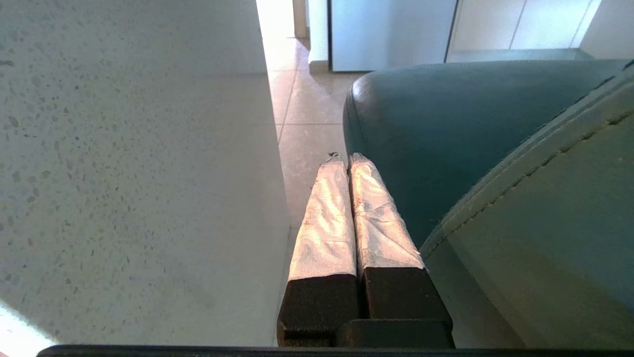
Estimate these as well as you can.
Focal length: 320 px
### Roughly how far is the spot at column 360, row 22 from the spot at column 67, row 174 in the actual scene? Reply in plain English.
Looks like 1702mm.

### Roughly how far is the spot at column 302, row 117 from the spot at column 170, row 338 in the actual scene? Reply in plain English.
Looks like 1272mm.

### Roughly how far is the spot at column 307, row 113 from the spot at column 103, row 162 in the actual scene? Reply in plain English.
Looks like 1349mm.

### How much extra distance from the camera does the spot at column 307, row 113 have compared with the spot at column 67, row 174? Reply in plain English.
1342mm behind.

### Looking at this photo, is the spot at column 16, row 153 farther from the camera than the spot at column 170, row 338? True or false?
False.

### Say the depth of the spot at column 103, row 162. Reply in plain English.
Depth: 262mm.

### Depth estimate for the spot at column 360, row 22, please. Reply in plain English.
It's roughly 1662mm from the lens.

